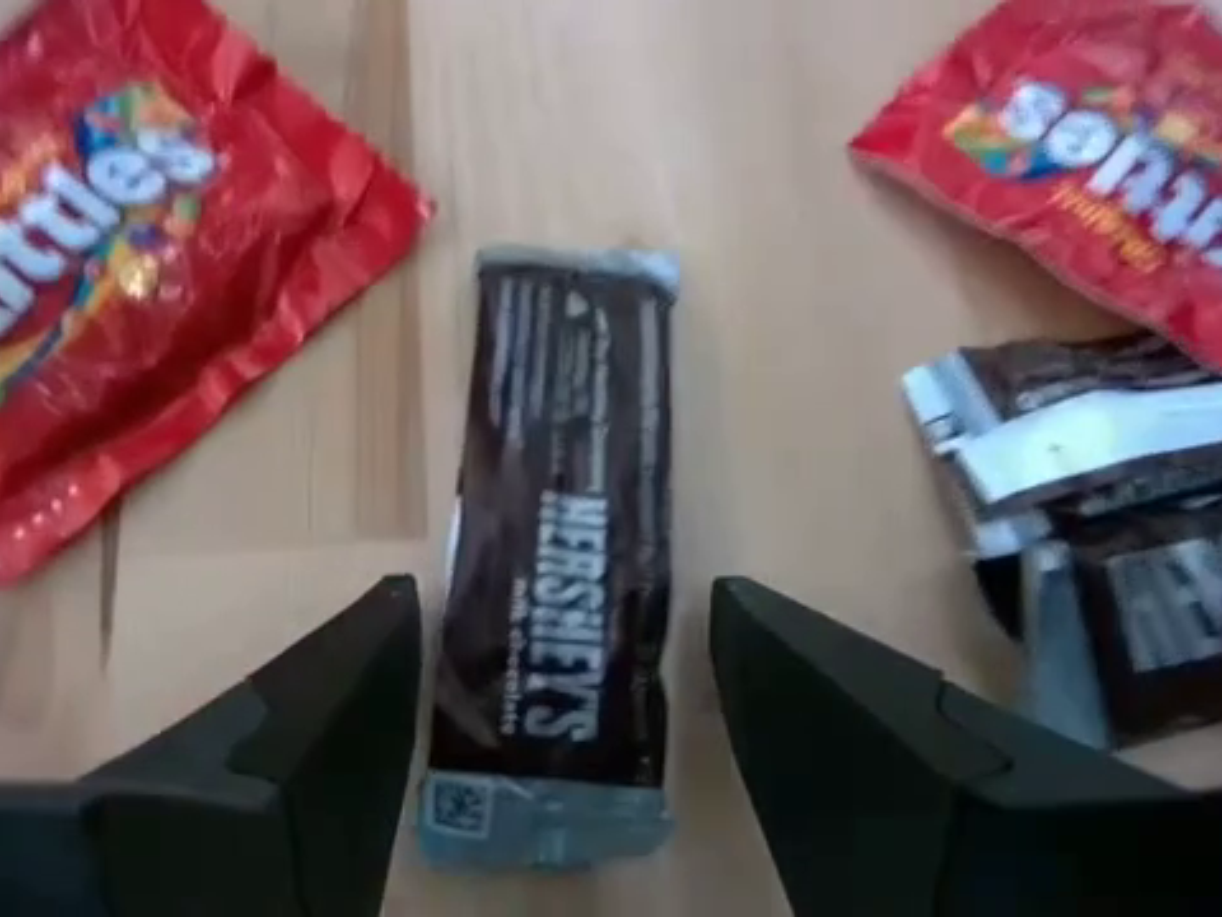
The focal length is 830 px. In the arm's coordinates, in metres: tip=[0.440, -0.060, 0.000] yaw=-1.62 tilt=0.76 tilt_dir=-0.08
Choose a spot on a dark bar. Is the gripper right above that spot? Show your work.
Dark bar: at (561, 587)
Where the gripper would land: (569, 609)
Offset right in the image ~ -0.002 m
Offset up in the image ~ 0.002 m
Image right, in the arm's axes = (cos(yaw), sin(yaw)) = (cos(-1.62), sin(-1.62)) = (-0.049, -0.999)
Image up, in the arm's axes = (-sin(yaw), cos(yaw)) = (0.999, -0.049)
Move = offset right * image right + offset up * image up = -0.002 * (-0.049, -0.999) + 0.002 * (0.999, -0.049) = (0.002, 0.002) m
Goal = tip + move = (0.440, -0.060) + (0.002, 0.002) = (0.442, -0.058) m
Distance to move = sqrt(0.002**2 + 0.002**2) = 0.003 m
Lined up (within 0.02 m)? 0.003 < 0.02, so yes
